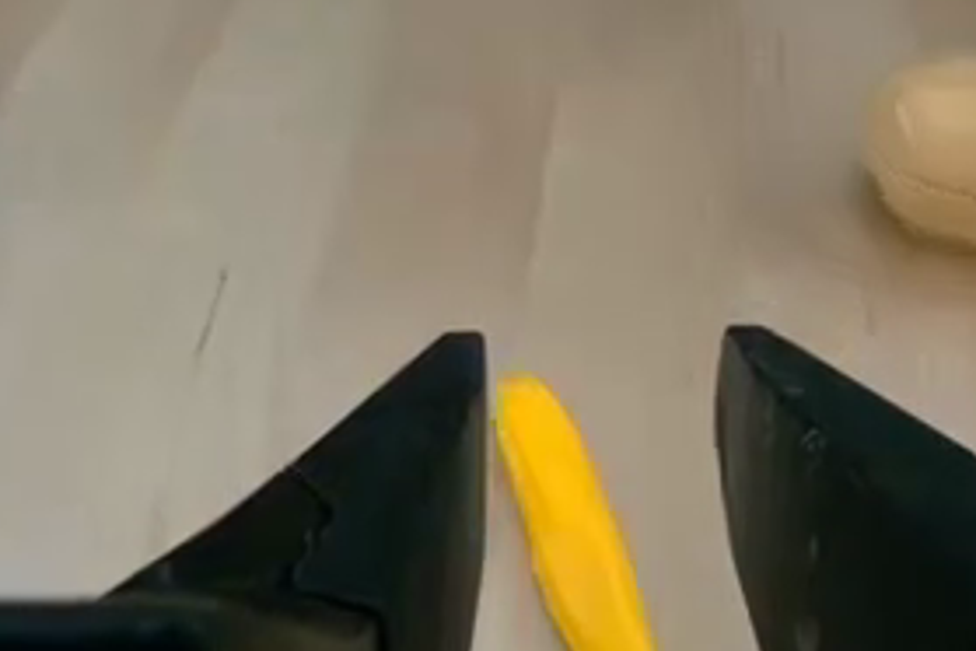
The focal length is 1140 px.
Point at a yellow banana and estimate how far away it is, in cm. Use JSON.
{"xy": [582, 561], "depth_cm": 20.2}
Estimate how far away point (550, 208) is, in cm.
26.8
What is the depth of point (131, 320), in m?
0.242
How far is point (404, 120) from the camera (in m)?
0.286
